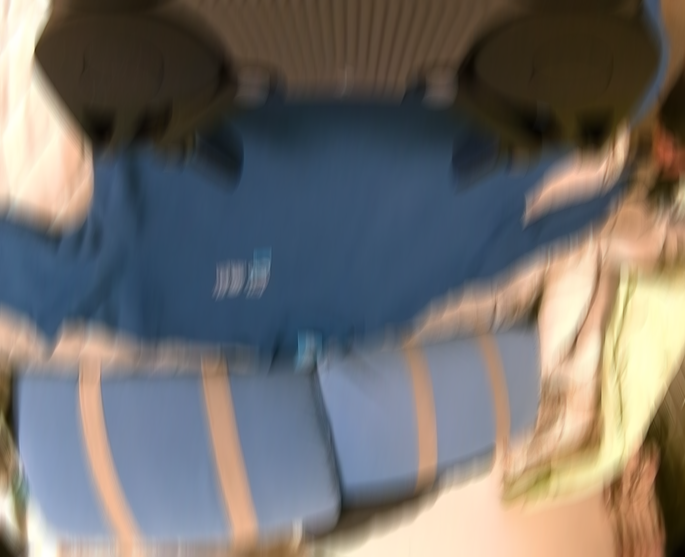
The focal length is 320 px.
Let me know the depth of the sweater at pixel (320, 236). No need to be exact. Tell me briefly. Close to 32 cm.
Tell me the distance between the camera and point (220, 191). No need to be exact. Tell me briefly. About 22 cm from the camera.
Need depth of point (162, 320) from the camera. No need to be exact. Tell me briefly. Depth: 33 cm.
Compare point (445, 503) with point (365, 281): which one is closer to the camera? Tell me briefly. Going with point (365, 281).
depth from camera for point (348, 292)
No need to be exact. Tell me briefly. Roughly 42 cm from the viewpoint.
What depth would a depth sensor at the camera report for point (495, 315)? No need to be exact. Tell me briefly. 71 cm, roughly.
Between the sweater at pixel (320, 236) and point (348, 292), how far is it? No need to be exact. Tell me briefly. roughly 13 cm
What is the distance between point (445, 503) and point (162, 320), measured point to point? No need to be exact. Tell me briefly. ~96 cm
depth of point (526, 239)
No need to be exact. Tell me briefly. Estimated at 48 cm.
